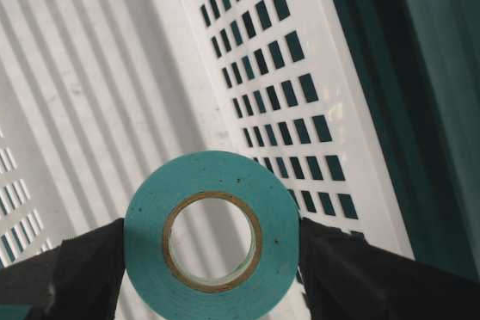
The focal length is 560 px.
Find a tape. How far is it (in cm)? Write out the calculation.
Pixel: (226, 303)
Edges: (125, 241), (298, 241)
Apparent size = 298 − 125 = 173 px
Real size ≈ 4.7 cm
Depth = focal length × real size / apparent size = 560 × 4.7 / 173 = 15.2 cm
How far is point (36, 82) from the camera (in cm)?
28.1
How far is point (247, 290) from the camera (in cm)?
15.5
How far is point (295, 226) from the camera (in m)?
0.150
